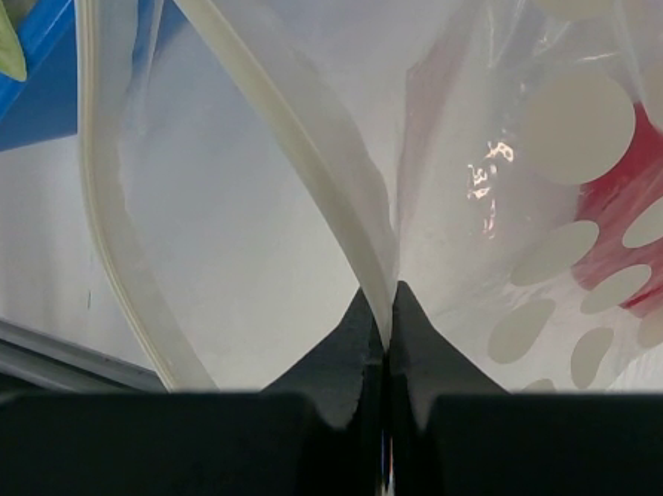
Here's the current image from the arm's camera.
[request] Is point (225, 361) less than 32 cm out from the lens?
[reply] No
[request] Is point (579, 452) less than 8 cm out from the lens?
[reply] Yes
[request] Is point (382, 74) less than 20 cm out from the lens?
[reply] No
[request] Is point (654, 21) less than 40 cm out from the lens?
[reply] Yes
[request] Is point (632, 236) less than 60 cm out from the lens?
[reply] Yes
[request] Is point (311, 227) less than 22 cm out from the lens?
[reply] No
